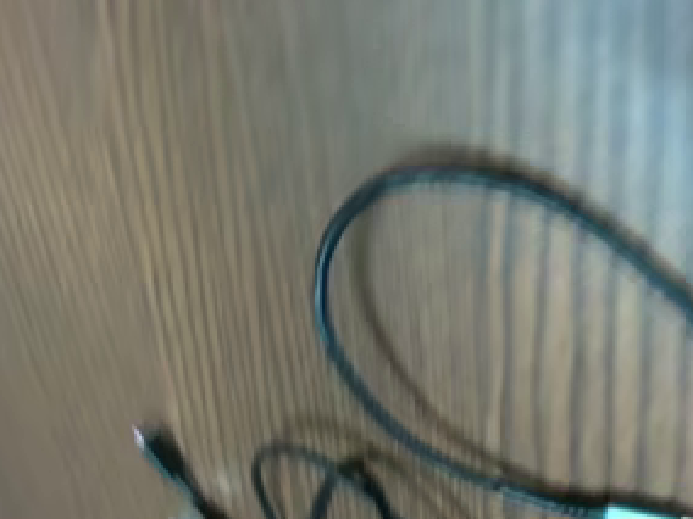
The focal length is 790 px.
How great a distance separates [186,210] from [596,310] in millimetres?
160

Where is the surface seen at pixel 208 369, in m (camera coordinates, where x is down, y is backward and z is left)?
(0.046, -0.334, 0.057)

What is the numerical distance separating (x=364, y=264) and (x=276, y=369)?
0.072m

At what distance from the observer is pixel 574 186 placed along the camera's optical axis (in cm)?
19.9

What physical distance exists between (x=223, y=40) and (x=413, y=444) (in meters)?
0.150

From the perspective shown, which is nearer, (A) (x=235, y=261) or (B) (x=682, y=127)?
(B) (x=682, y=127)

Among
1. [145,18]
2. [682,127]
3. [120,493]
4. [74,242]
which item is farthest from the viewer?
[120,493]

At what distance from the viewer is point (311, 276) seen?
10.74 inches

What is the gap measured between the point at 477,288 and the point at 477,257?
0.41 inches

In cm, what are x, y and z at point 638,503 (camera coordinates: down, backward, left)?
(7.0, -22.7, -8.4)

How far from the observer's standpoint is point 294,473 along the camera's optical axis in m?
0.327

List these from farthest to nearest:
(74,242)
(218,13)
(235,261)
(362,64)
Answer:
(74,242) → (235,261) → (218,13) → (362,64)

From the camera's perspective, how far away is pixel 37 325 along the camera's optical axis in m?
0.415

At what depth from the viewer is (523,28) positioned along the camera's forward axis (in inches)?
7.51

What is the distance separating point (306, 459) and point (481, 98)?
174 mm

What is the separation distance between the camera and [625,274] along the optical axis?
0.200m

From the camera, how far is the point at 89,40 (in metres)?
0.296

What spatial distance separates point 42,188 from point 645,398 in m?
0.271

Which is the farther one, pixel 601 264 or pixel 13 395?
pixel 13 395

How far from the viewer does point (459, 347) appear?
9.61 inches

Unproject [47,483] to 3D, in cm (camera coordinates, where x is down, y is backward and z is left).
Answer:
(13.9, -49.5, 18.5)

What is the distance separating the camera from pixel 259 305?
0.969ft

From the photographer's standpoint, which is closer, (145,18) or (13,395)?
(145,18)
